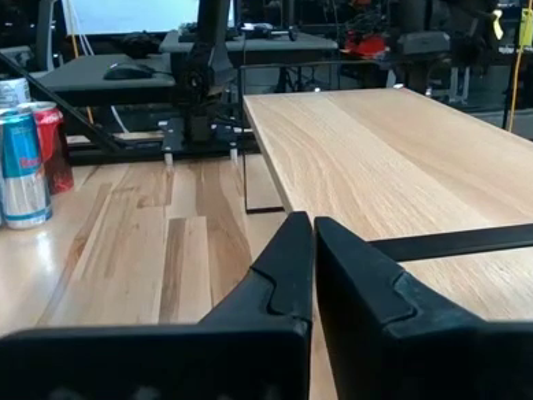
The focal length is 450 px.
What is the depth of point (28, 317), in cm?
37.5
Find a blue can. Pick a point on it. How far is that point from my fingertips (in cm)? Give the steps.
Where the fingertips would meet: pixel (322, 230), depth: about 10.9 cm
Blue can: pixel (7, 125), depth: about 49.3 cm
Ahead = object depth - fingertip depth = 49.3 - 10.9 = 38.4 cm
Right of the fingertips: about -31.5 cm
Down from the fingertips: about -5.1 cm
Total distance = sqrt(ahead^2 + right^2 + down^2) = sqrt(38.4^2 + (-31.5)^2 + (-5.1)^2) = 49.9 cm
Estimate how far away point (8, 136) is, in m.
0.495
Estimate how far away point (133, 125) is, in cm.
115.1
